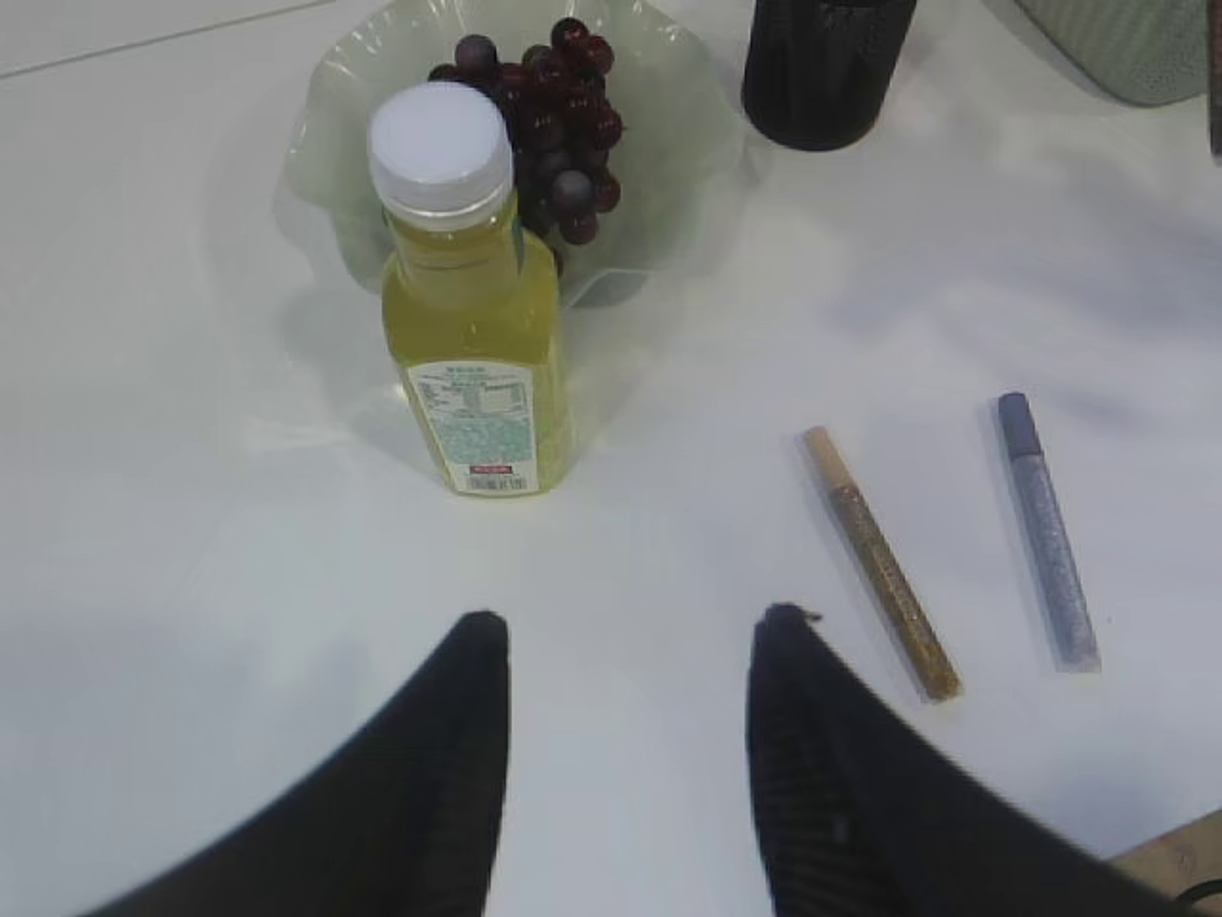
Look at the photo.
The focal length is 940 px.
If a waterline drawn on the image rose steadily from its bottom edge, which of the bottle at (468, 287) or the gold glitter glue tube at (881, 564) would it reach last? the bottle
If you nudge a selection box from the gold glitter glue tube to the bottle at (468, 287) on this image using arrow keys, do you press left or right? left
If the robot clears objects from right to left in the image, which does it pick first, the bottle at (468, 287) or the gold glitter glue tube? the gold glitter glue tube
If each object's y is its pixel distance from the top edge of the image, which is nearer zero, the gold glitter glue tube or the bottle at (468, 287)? the bottle
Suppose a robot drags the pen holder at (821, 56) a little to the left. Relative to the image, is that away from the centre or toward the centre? toward the centre
